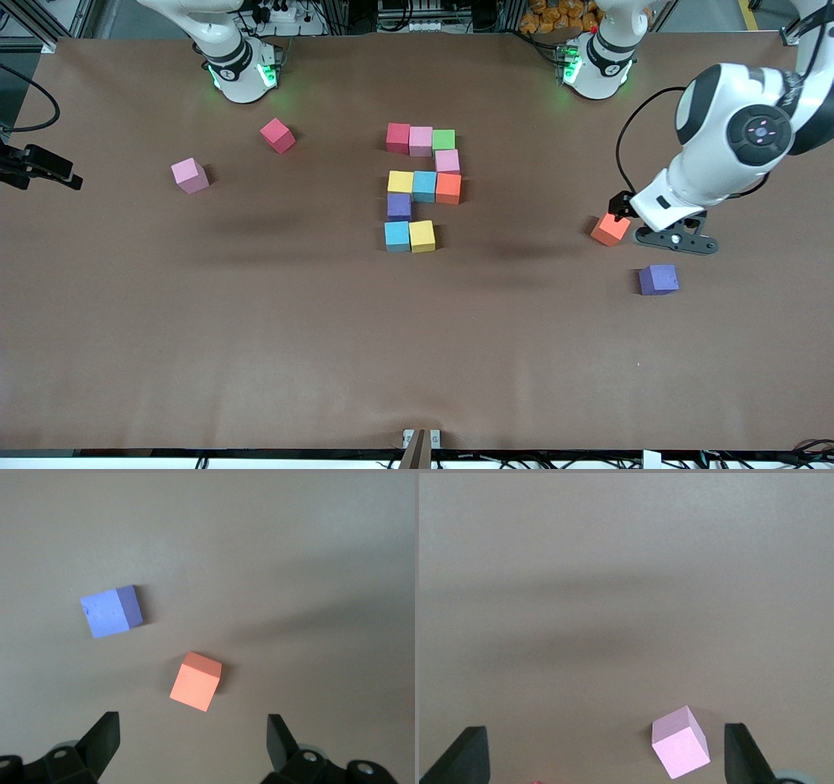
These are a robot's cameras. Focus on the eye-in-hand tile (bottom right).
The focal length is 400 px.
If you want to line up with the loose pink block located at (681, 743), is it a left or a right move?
Right

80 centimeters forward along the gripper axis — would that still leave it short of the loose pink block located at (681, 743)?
Nope

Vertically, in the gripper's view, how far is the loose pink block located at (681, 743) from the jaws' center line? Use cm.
20.0 centimeters down

